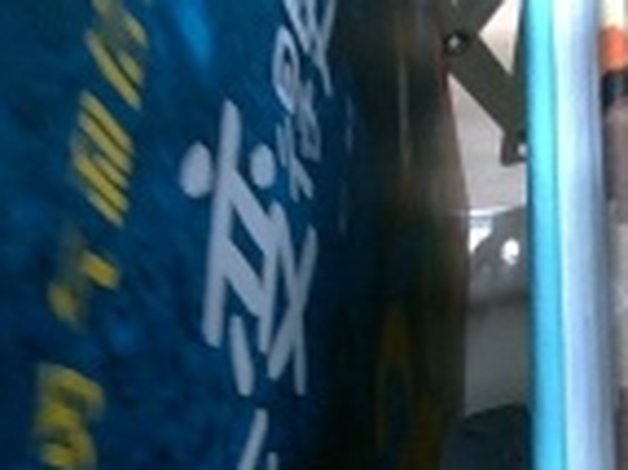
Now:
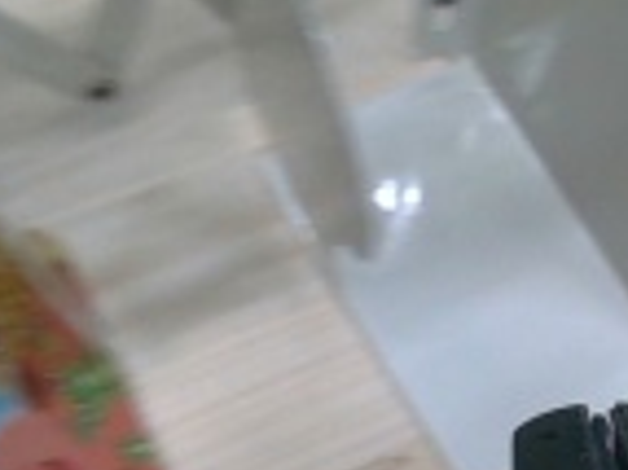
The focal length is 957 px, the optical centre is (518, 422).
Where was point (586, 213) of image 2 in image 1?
out of view
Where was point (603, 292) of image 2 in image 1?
out of view
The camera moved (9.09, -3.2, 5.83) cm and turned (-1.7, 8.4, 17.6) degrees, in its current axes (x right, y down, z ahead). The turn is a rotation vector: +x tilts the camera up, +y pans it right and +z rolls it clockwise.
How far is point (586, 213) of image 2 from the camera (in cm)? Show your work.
Same point in image 1: out of view, so can't triangulate
Depth: about 32.6 cm
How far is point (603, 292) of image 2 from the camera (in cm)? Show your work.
Same point in image 1: out of view, so can't triangulate
Depth: about 32.6 cm
